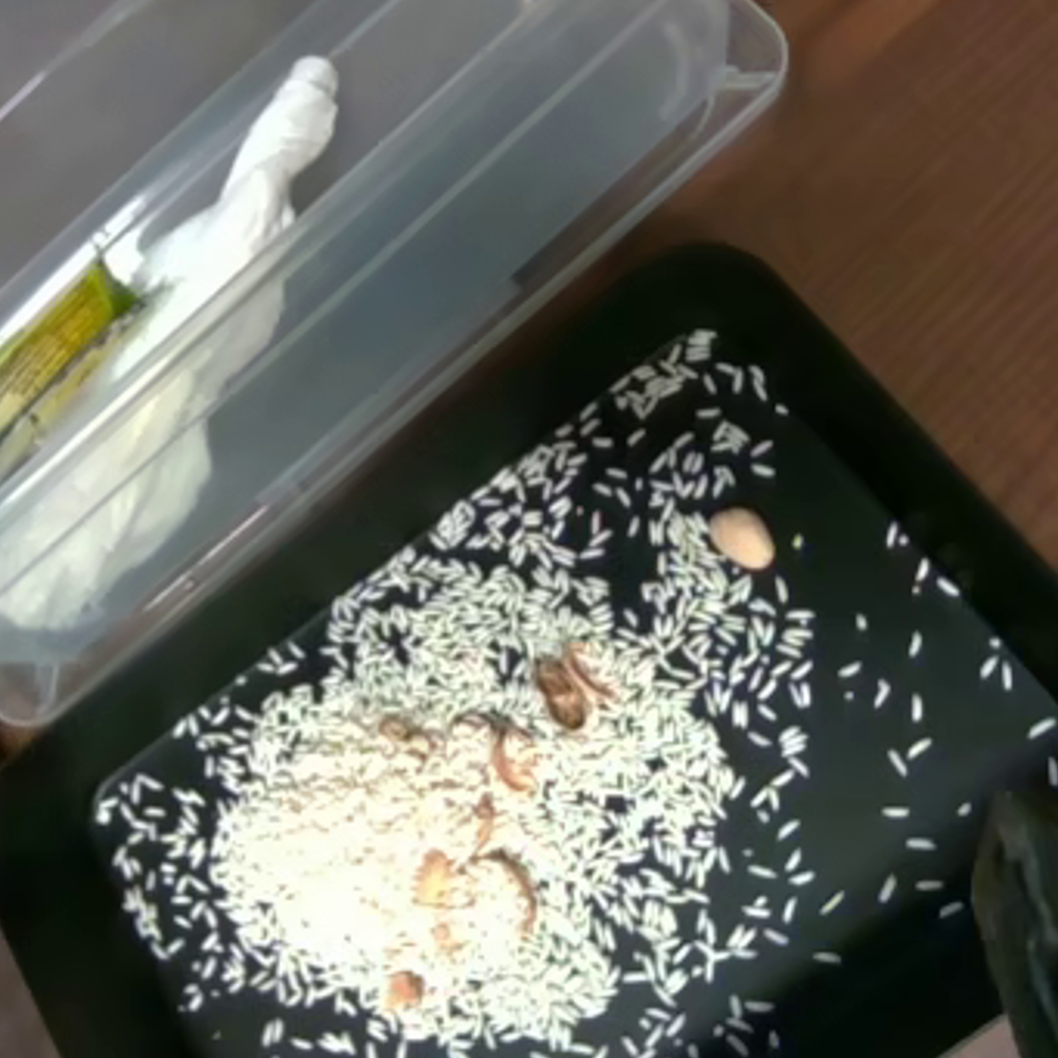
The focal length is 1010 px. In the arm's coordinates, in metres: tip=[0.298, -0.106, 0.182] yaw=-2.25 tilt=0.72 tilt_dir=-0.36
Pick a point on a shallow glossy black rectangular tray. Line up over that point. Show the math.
Shallow glossy black rectangular tray: pixel (888, 1006)
Where the gripper would land: (659, 795)
Error right in the picture ≈ 0.053 m
Error up in the picture ≈ -0.050 m
Picture right, in the arm's axes = (cos(yaw), sin(yaw)) = (cos(-2.25), sin(-2.25)) = (-0.628, -0.778)
Picture up, in the arm's axes = (-sin(yaw), cos(yaw)) = (0.778, -0.628)
Move = error right · picture right + error up · picture up = 0.053 · (-0.628, -0.778) + (-0.050) · (0.778, -0.628) = (-0.072, -0.010) m
Goal = tip + move = (0.298, -0.106) + (-0.072, -0.010) = (0.226, -0.116) m
Length of the move = √((-0.072)² + (-0.010)²) = 0.073 m
Lined up already (within 0.02 m)? 0.073 ≥ 0.02, so no
